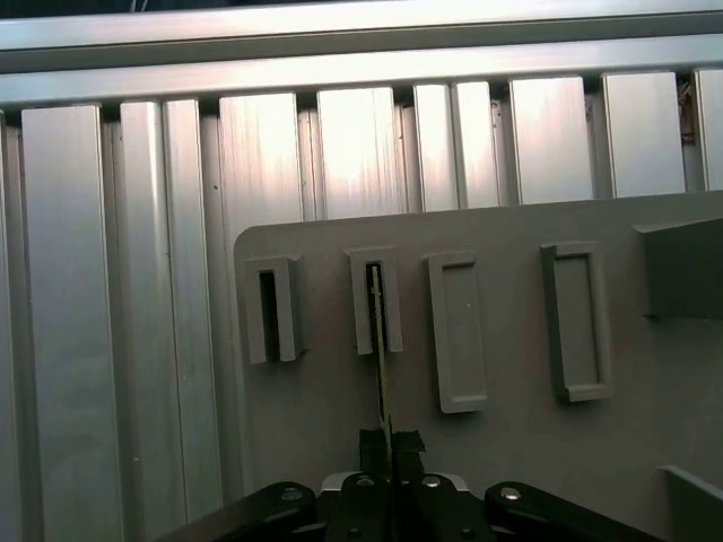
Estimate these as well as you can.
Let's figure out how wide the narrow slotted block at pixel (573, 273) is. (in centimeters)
2.0 cm.
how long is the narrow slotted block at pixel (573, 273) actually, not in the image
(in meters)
0.058 m.
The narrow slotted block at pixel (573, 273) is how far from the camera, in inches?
6.5 in.
